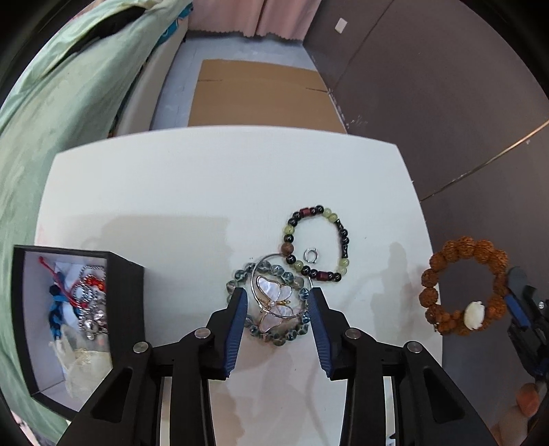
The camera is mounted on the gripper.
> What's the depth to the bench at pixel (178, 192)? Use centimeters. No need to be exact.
16
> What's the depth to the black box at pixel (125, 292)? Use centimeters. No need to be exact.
10
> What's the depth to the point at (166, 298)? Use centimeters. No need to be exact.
13
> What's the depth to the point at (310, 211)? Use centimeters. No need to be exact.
17
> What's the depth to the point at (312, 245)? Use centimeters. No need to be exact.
17
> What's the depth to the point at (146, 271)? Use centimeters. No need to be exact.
13
